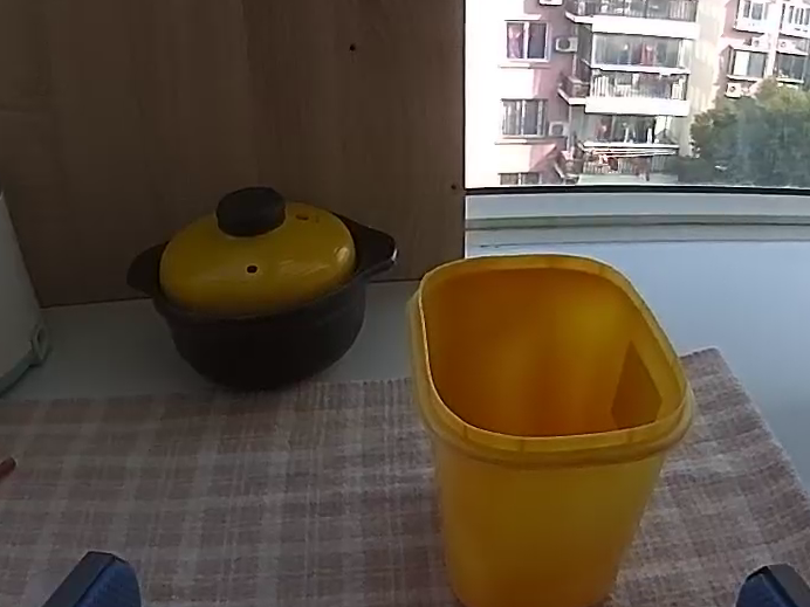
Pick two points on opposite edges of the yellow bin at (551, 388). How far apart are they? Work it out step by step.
Physical span ≈ 18.7 cm
Edge pixels: (526, 255), (592, 604)
Span in the image = √((592 − 526)² + (604 − 255)²) = 355 px
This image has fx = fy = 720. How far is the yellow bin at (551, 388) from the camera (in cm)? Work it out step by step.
Distance from the camera = focal length × physical span ÷ span in the image = 720 × 18.7 ÷ 355 = 37.9 cm
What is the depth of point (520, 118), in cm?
68.8
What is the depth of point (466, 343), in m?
0.394
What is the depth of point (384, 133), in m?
0.567
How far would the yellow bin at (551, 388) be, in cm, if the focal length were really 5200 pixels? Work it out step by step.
Distance from the camera = focal length × physical span ÷ span in the image = 5200 × 18.7 ÷ 355 = 273.9 cm
